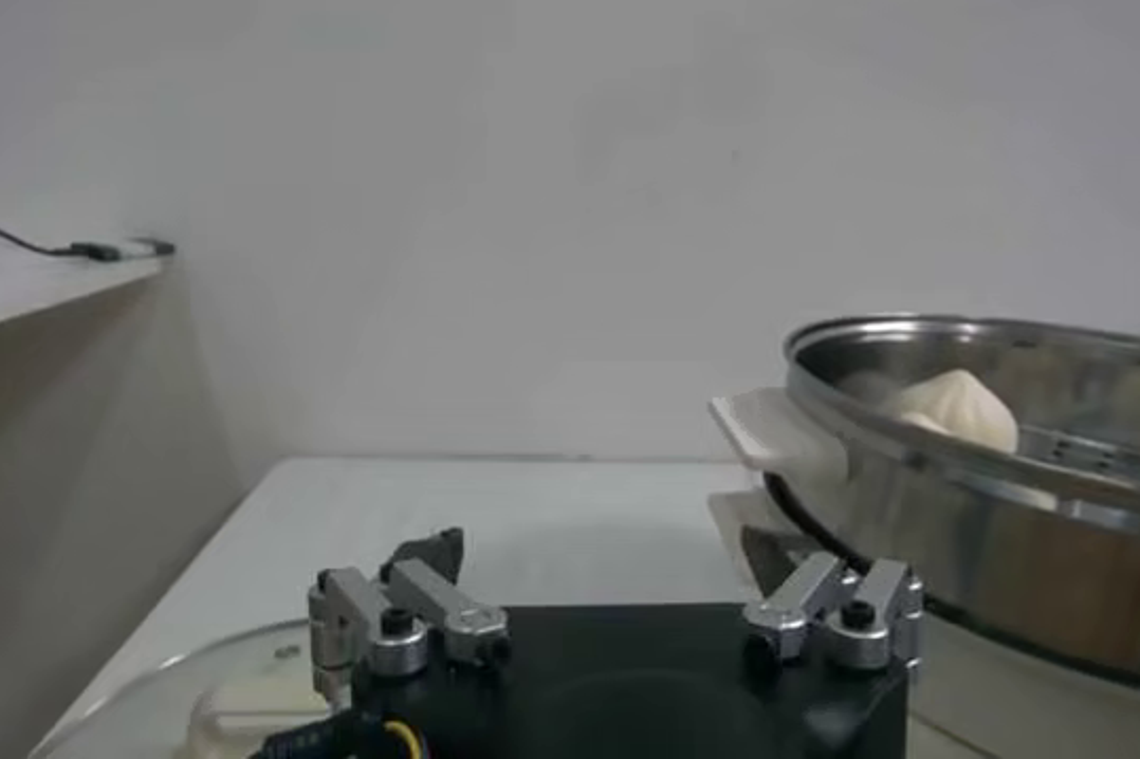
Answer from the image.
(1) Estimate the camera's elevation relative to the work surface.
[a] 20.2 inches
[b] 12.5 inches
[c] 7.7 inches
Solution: [b]
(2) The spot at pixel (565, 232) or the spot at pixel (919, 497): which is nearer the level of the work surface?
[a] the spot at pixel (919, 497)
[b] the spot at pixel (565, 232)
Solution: [a]
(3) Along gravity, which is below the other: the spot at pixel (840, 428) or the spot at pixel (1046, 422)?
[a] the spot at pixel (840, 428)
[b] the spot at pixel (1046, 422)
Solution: [b]
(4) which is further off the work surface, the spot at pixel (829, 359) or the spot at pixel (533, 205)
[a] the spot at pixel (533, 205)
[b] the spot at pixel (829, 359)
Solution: [a]
